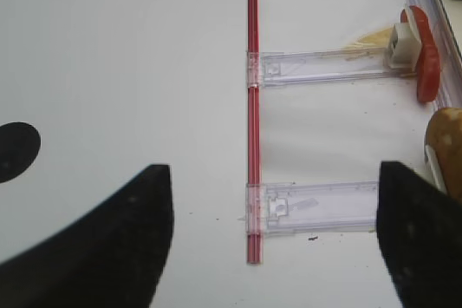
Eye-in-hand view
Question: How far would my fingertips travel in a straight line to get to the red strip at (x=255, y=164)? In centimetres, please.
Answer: 23.8

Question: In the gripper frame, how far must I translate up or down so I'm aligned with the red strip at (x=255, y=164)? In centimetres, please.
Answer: 11.5 down

